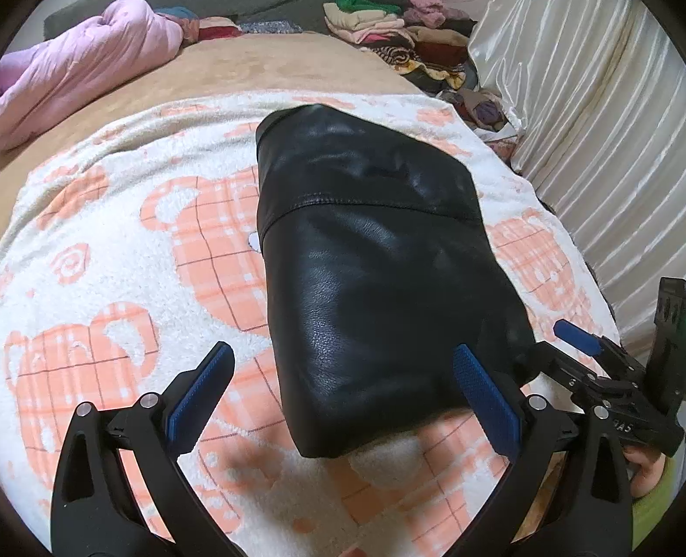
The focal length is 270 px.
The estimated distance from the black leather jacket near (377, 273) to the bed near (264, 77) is 67.1cm.
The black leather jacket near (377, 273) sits 16.3cm from the camera.
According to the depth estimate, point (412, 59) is 113.8cm from the camera.
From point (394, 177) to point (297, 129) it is 9.8cm.
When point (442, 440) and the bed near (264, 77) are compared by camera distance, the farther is the bed near (264, 77).
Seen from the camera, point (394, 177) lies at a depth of 20.4cm.
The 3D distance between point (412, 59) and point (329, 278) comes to 166.9cm.
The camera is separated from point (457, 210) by 21.8cm.
